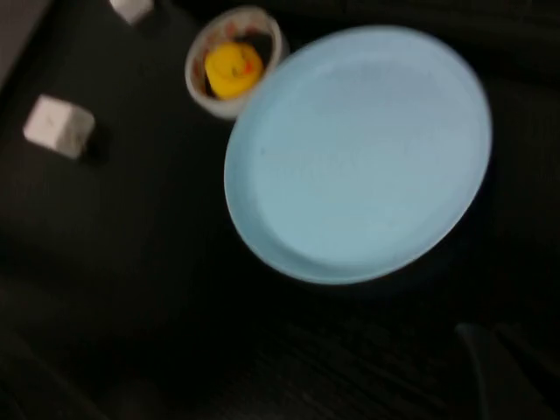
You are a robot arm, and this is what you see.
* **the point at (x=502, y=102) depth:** 34 centimetres.
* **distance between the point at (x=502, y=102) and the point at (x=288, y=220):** 16 centimetres.
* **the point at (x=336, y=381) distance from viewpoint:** 33 centimetres.
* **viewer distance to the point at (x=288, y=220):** 38 centimetres.
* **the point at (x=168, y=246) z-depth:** 43 centimetres.
